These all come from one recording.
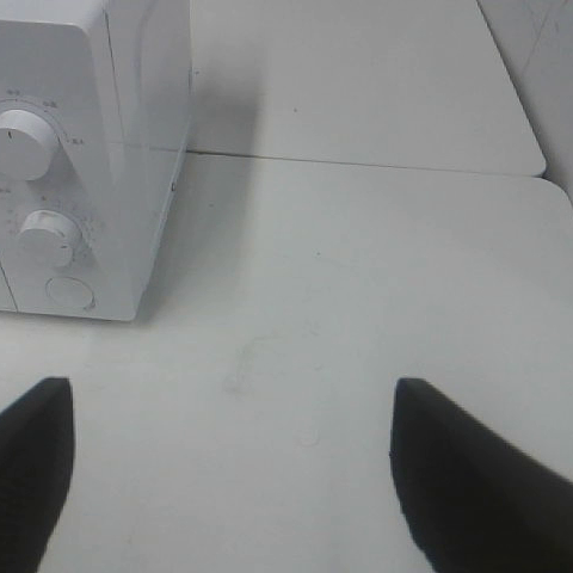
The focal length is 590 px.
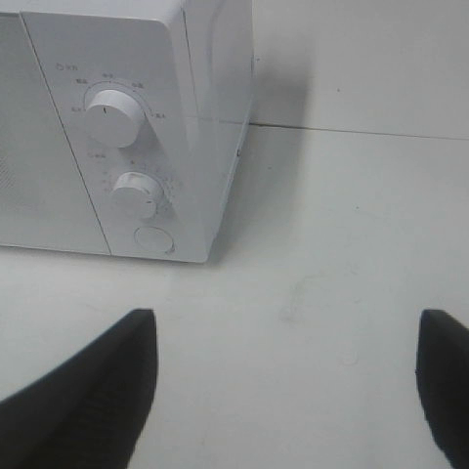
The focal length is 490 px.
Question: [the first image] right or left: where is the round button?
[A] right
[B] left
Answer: B

